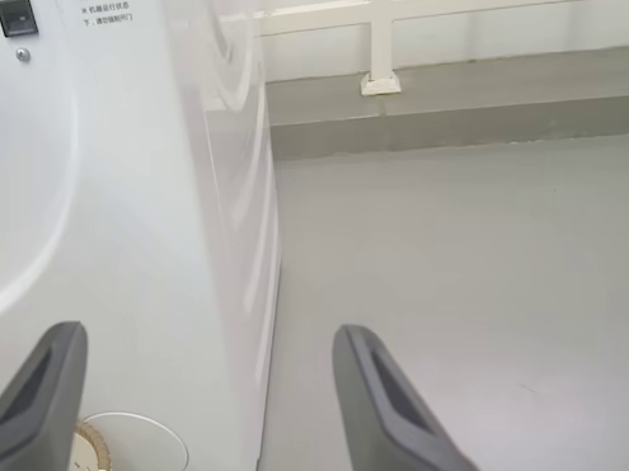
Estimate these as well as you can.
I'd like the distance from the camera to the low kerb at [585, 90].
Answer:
122.6 centimetres.
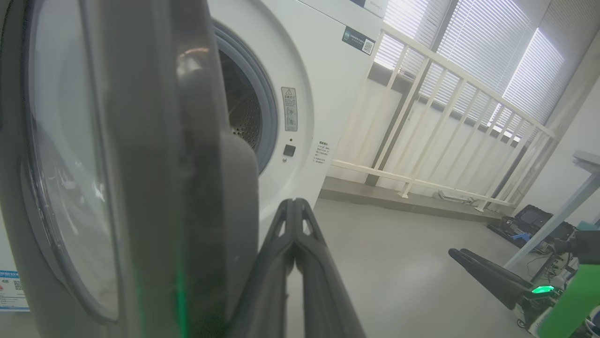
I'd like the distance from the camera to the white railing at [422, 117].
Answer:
166.3 centimetres.
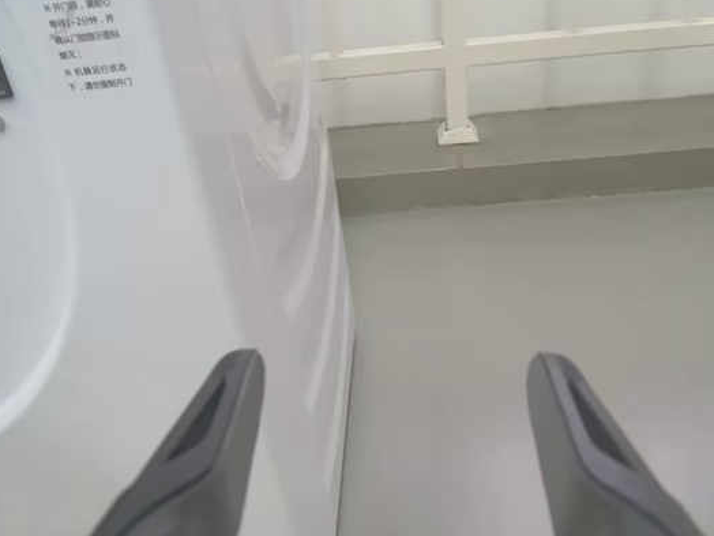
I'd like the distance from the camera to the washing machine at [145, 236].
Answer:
34.0 centimetres.
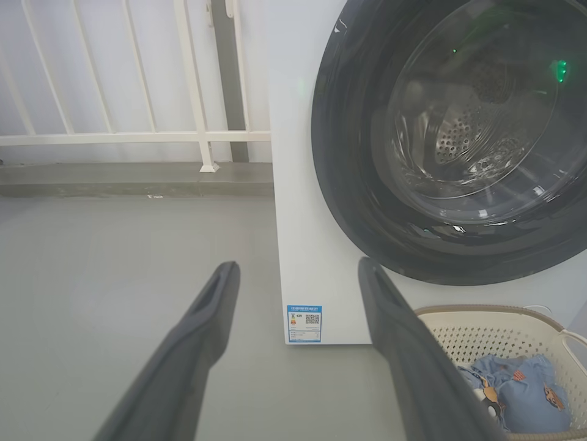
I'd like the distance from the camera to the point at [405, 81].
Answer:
38.8 centimetres.
